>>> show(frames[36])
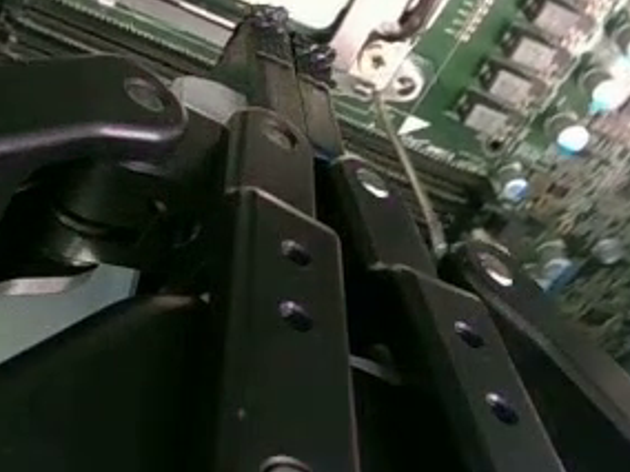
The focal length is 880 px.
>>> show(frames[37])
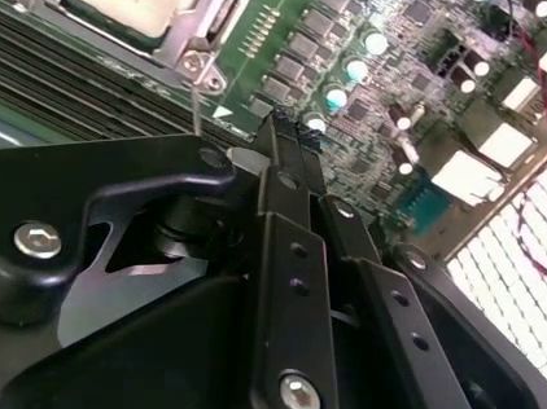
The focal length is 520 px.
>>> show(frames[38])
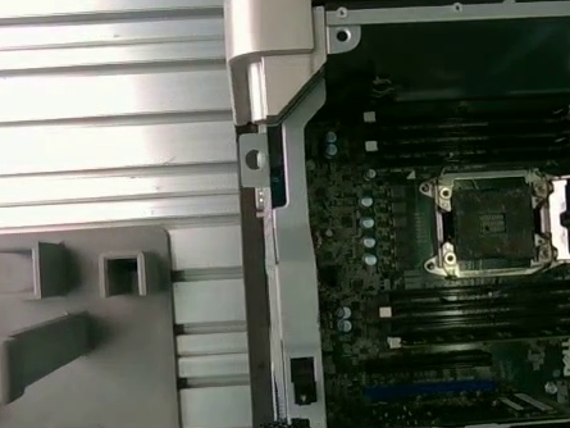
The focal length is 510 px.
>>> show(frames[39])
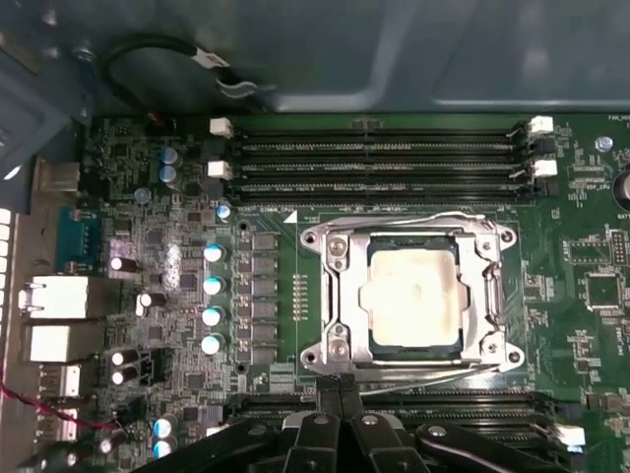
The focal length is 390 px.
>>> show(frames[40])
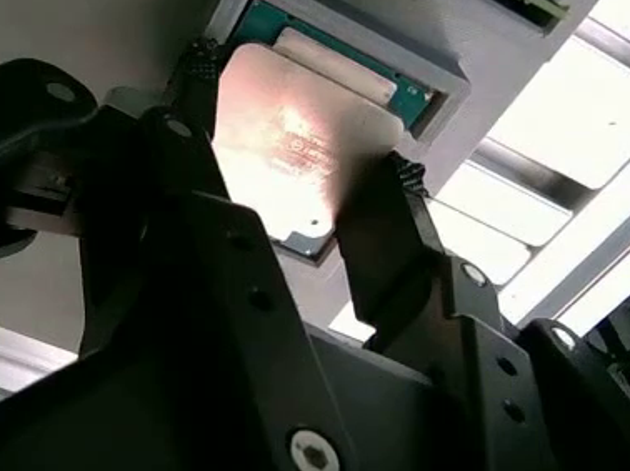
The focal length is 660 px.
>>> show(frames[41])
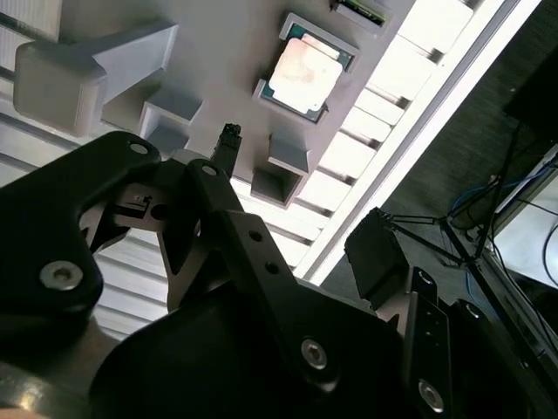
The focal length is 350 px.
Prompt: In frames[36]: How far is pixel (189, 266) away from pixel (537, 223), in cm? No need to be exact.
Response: ~18 cm

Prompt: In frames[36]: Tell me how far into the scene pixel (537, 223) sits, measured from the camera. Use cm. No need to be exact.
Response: ~26 cm

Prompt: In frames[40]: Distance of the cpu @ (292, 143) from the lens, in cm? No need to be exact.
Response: ~15 cm

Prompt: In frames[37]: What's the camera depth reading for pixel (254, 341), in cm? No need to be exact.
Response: ~7 cm

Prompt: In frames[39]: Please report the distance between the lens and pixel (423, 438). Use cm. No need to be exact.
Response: ~11 cm

